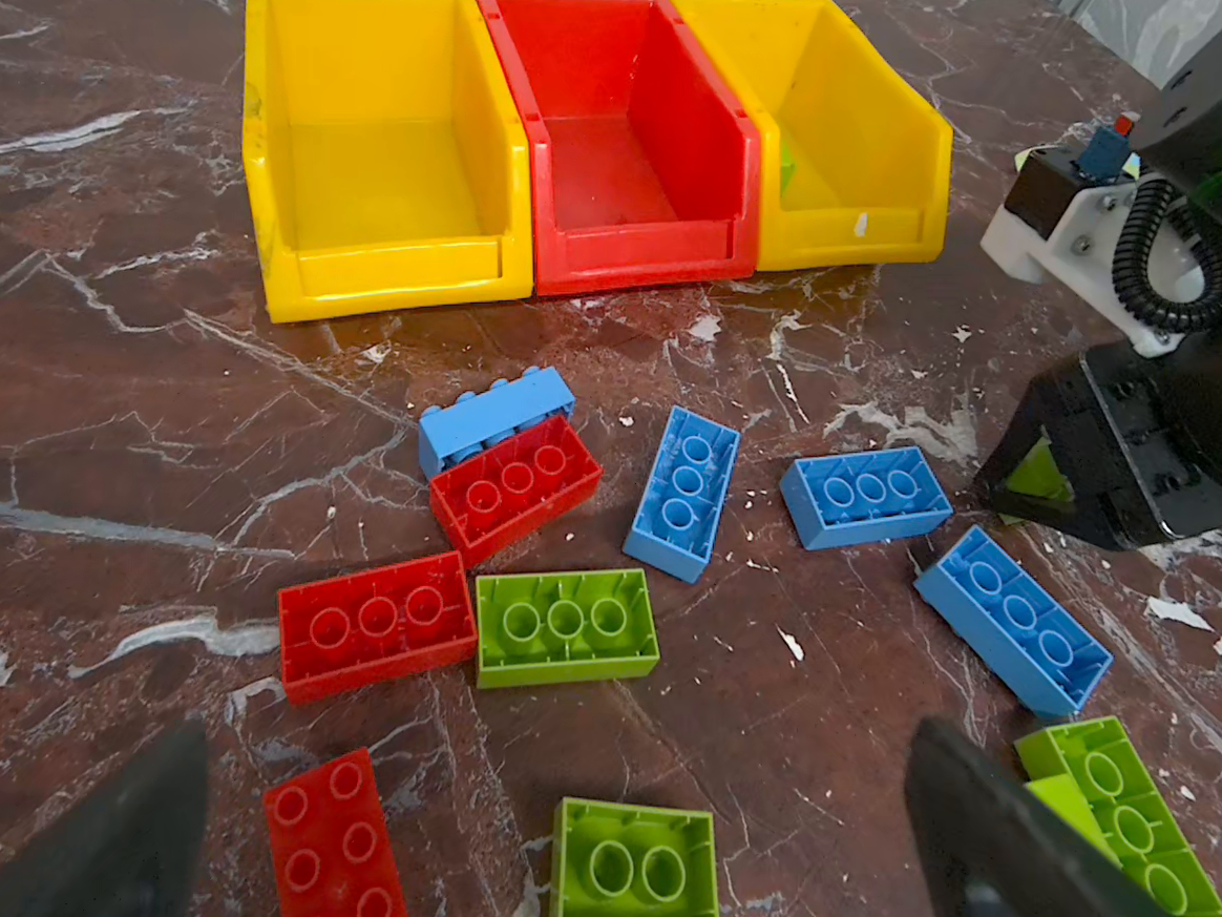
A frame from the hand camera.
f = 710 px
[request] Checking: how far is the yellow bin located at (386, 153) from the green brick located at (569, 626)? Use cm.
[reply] My estimate is 28.5cm.
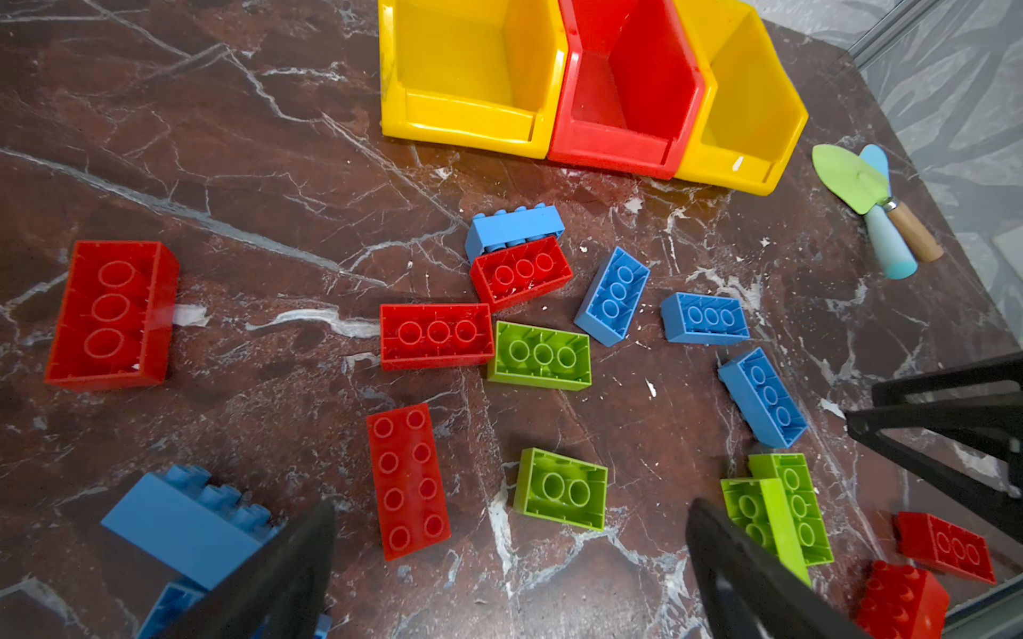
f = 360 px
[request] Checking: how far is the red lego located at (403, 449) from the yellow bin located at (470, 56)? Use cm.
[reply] My estimate is 31.5cm.
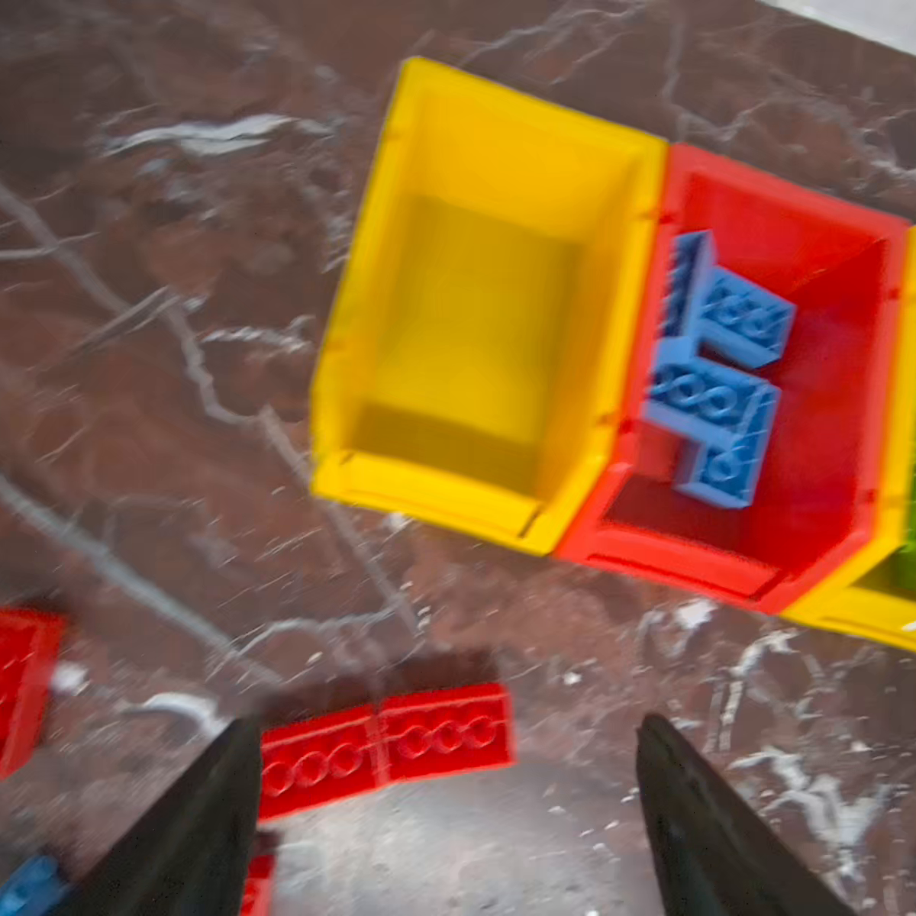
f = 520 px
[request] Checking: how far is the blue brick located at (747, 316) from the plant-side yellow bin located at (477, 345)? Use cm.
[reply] My estimate is 14.9cm.
